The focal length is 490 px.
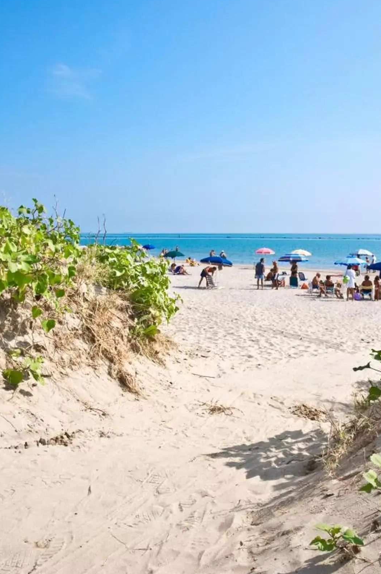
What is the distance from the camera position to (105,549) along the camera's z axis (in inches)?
135

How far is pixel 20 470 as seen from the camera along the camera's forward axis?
14.8 ft

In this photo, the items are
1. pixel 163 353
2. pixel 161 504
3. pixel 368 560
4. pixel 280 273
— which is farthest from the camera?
pixel 280 273

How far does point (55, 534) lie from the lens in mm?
3667

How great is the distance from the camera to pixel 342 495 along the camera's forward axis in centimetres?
325

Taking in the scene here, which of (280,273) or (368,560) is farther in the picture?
(280,273)

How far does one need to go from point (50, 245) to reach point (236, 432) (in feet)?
11.0

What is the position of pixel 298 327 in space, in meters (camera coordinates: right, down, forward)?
(3.07, 1.16, 13.76)

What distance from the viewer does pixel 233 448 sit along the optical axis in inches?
205

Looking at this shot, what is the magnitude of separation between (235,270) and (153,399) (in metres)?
36.6

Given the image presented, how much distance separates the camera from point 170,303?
326 inches

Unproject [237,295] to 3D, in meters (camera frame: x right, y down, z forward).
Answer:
(2.28, 0.46, 23.23)

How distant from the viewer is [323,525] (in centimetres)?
287

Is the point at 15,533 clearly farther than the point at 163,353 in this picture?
No

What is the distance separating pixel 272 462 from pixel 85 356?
288 cm

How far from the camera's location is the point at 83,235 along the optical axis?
8.49 m

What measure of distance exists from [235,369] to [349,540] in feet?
19.4

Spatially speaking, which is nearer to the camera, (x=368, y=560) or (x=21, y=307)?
(x=368, y=560)

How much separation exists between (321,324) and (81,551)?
12157mm

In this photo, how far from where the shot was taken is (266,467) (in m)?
4.65

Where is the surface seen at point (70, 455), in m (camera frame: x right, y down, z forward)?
(-1.19, 1.69, 4.91)

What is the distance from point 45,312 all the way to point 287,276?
2658 cm

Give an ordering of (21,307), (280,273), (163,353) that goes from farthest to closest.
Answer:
1. (280,273)
2. (163,353)
3. (21,307)
